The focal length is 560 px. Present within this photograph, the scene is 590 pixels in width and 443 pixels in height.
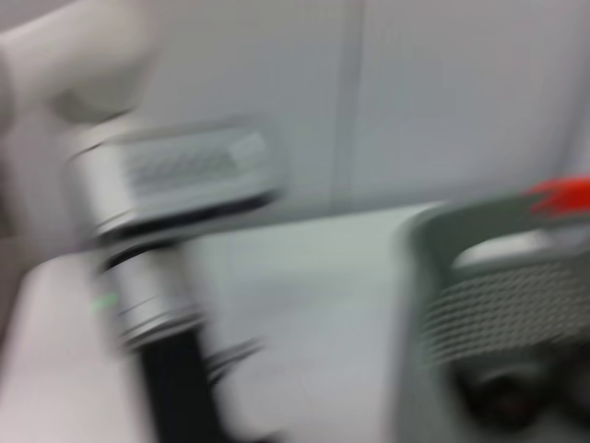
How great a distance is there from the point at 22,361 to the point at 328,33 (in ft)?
1.48

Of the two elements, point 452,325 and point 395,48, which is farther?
point 395,48

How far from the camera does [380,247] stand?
0.67 m

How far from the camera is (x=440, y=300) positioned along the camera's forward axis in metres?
0.45

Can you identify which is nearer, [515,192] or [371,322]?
[515,192]

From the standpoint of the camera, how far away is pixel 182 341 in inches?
12.88

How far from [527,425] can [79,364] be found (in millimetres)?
408

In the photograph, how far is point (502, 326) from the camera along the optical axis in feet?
1.59

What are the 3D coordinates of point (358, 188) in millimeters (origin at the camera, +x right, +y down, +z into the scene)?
(74, -47, 720)

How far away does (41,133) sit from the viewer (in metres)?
0.61

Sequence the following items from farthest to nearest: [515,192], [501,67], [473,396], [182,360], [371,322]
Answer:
[501,67]
[371,322]
[473,396]
[515,192]
[182,360]

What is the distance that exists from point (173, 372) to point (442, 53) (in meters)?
0.48

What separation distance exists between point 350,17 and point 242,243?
0.28 meters

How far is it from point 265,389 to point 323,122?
311mm

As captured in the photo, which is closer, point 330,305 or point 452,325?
point 452,325

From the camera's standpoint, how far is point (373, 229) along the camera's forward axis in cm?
69.6

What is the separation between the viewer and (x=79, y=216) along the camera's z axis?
0.67 meters

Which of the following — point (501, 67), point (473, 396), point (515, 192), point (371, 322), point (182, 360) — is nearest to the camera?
point (182, 360)

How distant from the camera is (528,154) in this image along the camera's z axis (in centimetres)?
74.3

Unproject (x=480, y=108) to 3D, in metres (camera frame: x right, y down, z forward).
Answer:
(0.220, -0.142, 0.687)

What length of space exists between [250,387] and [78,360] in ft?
0.56

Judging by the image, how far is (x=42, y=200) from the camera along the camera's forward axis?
0.66 m

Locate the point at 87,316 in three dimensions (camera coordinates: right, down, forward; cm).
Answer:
(-22.4, 9.6, 59.1)
